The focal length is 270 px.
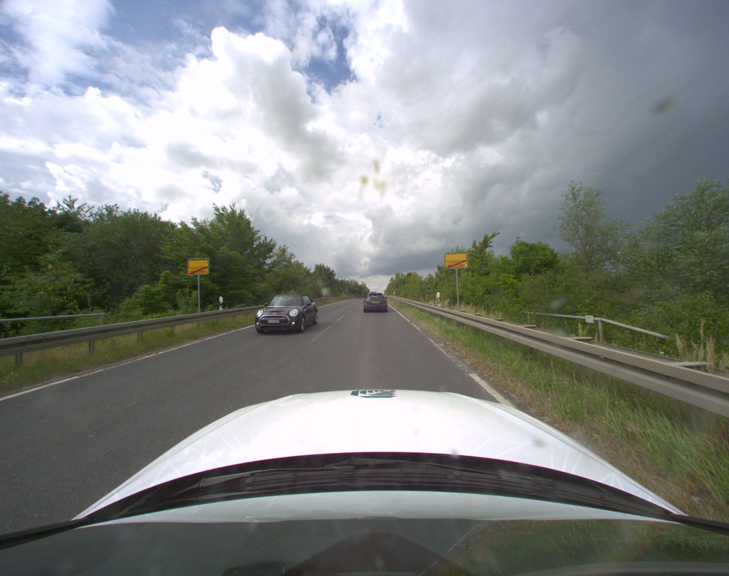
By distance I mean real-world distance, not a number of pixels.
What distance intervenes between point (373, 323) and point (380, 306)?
6.16 meters

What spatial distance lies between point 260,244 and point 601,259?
22.3 metres

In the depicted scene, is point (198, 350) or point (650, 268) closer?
point (198, 350)

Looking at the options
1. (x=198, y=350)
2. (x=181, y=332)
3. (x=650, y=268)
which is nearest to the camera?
(x=198, y=350)

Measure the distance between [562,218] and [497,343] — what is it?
1345 cm

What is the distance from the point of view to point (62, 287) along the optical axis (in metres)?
11.6

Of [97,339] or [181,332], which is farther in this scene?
[181,332]

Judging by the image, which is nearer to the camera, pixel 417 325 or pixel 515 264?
pixel 417 325

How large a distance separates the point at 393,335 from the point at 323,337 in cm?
234

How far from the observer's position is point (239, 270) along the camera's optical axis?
18.5 meters

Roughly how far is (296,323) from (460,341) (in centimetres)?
616

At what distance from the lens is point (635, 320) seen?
198 inches

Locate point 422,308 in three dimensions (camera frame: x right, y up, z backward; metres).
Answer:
(3.16, -1.32, -16.48)

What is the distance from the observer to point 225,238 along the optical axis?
18.2 meters

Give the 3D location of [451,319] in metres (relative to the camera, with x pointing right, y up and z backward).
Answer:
(2.91, -1.17, -9.74)

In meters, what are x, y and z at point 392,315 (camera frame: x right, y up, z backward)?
(1.43, -1.76, -16.77)

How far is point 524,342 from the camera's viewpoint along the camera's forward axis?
476 cm

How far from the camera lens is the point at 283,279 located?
32.9 m

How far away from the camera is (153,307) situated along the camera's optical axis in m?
15.6

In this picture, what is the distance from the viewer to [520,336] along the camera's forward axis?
16.0ft

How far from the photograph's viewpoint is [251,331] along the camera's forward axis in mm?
10532

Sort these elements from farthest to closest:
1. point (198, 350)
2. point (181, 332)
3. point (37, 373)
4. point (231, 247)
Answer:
point (231, 247) > point (181, 332) > point (198, 350) > point (37, 373)

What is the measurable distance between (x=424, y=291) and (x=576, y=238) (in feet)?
48.8
